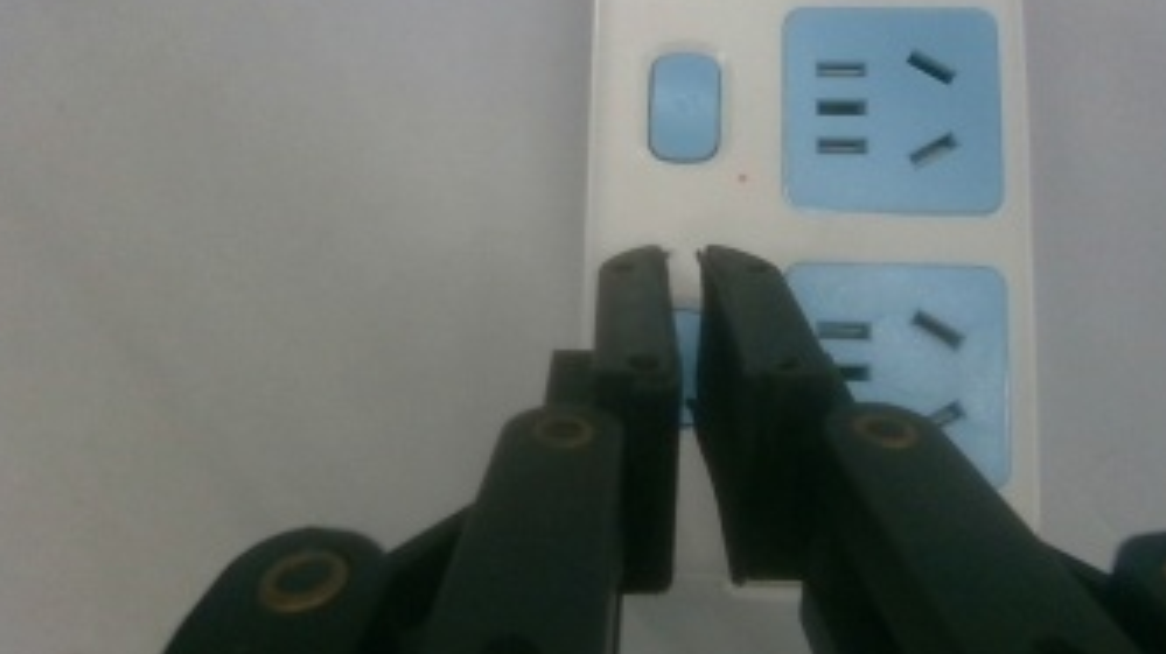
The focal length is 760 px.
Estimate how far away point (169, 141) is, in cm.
16.2
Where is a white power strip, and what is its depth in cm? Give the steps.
Pixel: (810, 96)
Edge pixels: (590, 181), (1027, 181)
Size in pixels = 1027 - 590 = 437 px
True size ≈ 7.0 cm
Depth = focal length * true size / size in pixels = 760 * 7.0 / 437 = 12.2 cm
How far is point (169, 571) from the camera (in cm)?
14.9
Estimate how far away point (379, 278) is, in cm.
15.5
